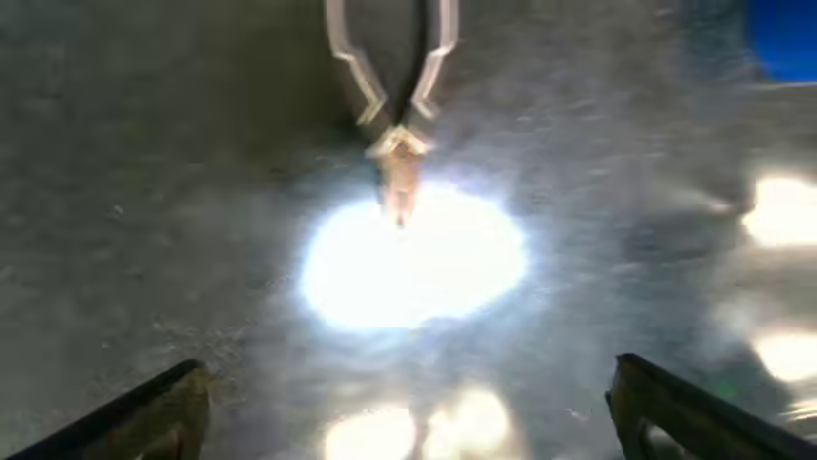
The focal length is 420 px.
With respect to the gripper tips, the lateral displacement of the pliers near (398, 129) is 0.9 cm left.
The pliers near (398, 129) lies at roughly 20.5 cm from the camera.
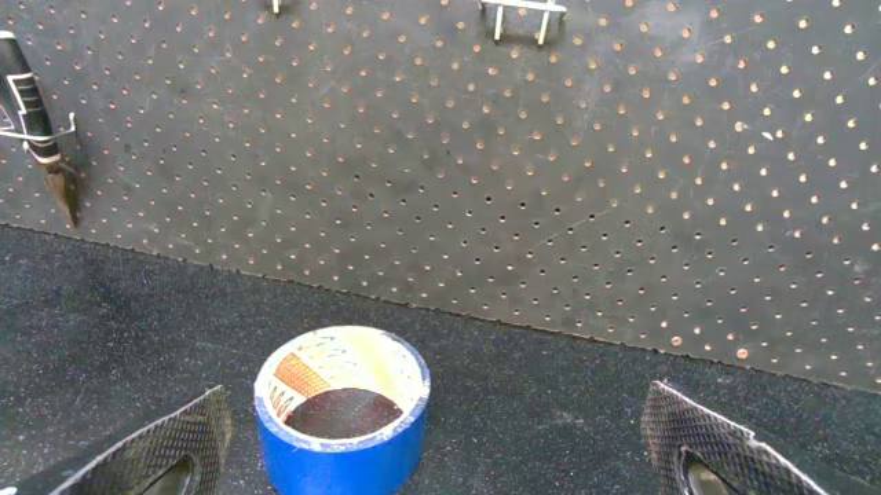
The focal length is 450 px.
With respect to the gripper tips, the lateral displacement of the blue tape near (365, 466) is 3.5 cm left.
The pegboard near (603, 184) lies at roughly 32.0 cm from the camera.
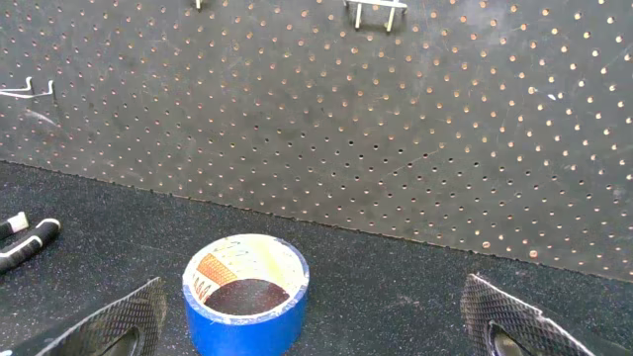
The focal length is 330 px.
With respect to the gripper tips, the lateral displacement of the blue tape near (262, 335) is 3.5 cm left.
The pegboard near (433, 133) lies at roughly 31.9 cm from the camera.
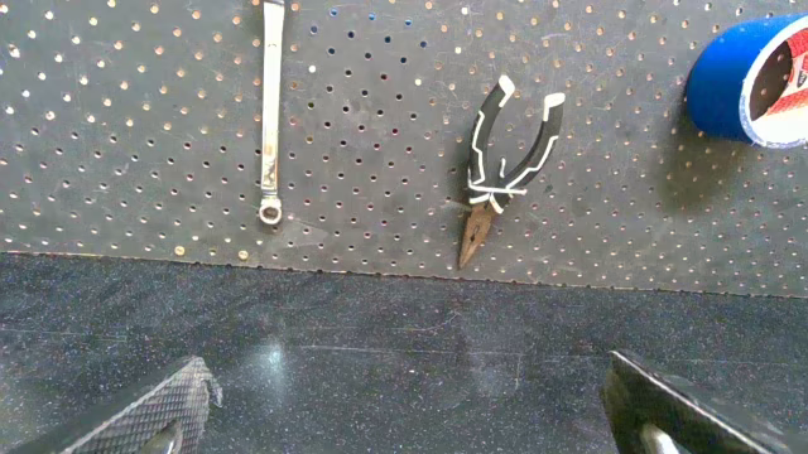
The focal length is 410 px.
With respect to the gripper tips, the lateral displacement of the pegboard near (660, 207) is 22.1 cm right.
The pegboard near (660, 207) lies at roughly 36.6 cm from the camera.
